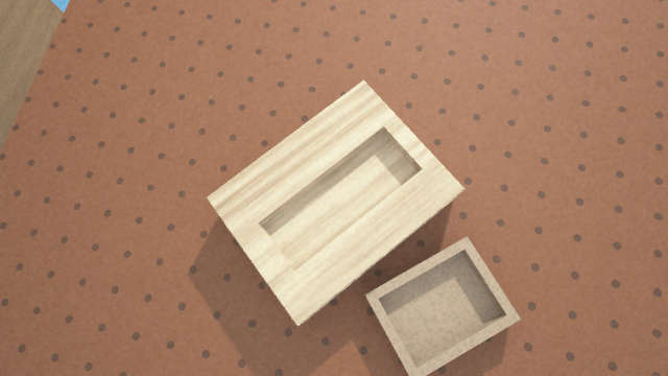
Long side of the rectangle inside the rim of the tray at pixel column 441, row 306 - 63 millimeters
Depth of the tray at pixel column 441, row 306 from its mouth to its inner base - 11 millimeters
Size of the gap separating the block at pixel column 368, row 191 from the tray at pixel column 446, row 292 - 11 millimeters
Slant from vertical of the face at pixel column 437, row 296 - 90 degrees
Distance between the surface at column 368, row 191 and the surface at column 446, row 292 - 82 millimeters
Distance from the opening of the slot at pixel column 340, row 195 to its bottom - 11 millimeters
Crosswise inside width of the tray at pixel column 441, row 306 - 45 millimeters
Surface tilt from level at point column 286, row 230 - 0 degrees
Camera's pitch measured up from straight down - 15 degrees
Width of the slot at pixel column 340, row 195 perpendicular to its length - 38 millimeters
